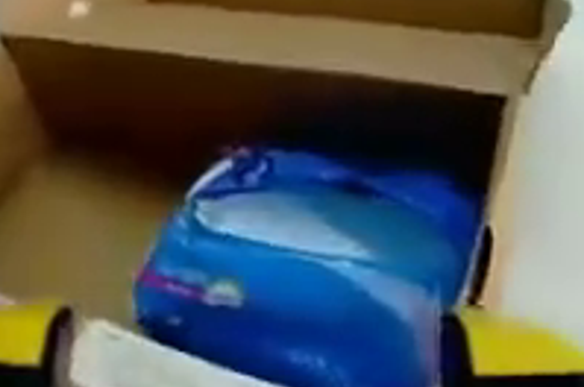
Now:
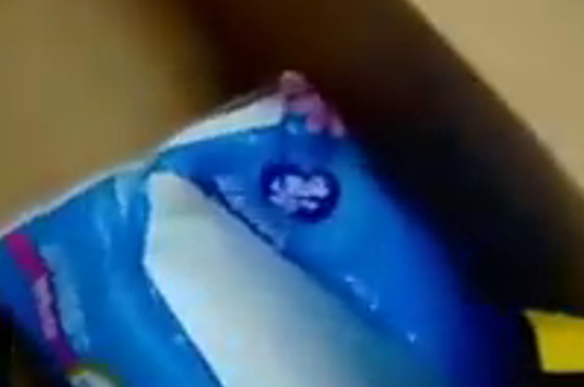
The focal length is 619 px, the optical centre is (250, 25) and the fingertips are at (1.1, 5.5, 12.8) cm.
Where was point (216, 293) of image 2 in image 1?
[253, 213]
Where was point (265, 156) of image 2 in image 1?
[232, 171]
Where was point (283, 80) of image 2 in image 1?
[223, 152]
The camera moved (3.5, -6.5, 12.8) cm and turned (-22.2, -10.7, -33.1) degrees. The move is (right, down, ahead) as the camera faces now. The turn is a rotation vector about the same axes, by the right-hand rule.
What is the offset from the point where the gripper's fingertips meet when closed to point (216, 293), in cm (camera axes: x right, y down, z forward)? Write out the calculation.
Same point in image 1: (253, 213)
Lens distortion: significant, but it mostly cancels in the depth
With the camera's turn undone = (253, 213) rotated by (22.2, 10.7, 33.1) degrees = (329, -15)
Parallax in y = -15 - 293 = -308 px
Pixels from centre = -15 - 25 = -40 px
Depth = (focal length * move down - pixels from centre * move ahead) / parallax = (619 * (-6.5) - (-40) * 12.8) / (-308) = (-4023.5 - (-512)) / (-308) = -3511.5 / (-308) = 11.4 cm
Right of the camera: about -0.7 cm
Down from the camera: about 5.3 cm
From the fingertips = (right, down, depth) - fingertips = (-0.7, 5.3, 11.4) - (1.1, 5.5, 12.8) = (-1.8, -0.2, -1.4) cm
Between the fingers? yes
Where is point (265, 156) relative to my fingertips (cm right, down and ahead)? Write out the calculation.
Same point in image 1: (232, 171)
Lens distortion: small
With the camera's turn undone = (232, 171) rotated by (22.2, 10.7, 33.1) degrees = (334, -60)
Parallax in y = -60 - 156 = -216 px
Pixels from centre = -60 - 25 = -85 px
Depth = (focal length * move down - pixels from centre * move ahead) / parallax = (619 * (-6.5) - (-85) * 12.8) / (-216) = (-4023.5 - (-1088)) / (-216) = -2935.5 / (-216) = 13.6 cm
Right of the camera = (x - centre x) * depth / focal length = (265 - 250) * 13.6 / 619 = 0.3 cm
Down from the camera = (y - centre y) * depth / focal length = (156 - 25) * 13.6 / 619 = 2.9 cm
From the fingertips = (right, down, depth) - fingertips = (0.3, 2.9, 13.6) - (1.1, 5.5, 12.8) = (-0.8, -2.6, 0.8) cm
Between the fingers? no
